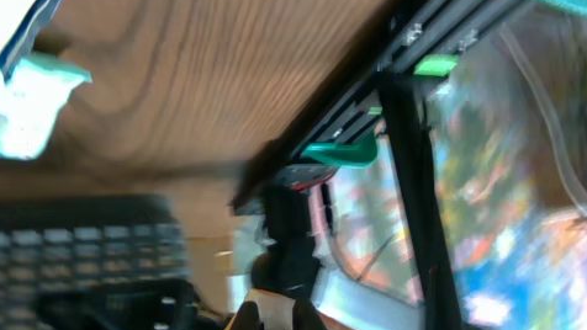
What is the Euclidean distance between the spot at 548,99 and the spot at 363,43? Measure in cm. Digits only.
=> 136.1
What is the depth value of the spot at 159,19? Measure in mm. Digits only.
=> 220
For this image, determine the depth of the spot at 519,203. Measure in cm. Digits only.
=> 144.6
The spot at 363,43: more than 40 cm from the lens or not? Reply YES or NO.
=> NO.
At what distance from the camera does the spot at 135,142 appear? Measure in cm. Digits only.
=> 37.3
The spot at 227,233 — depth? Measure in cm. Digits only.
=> 94.4
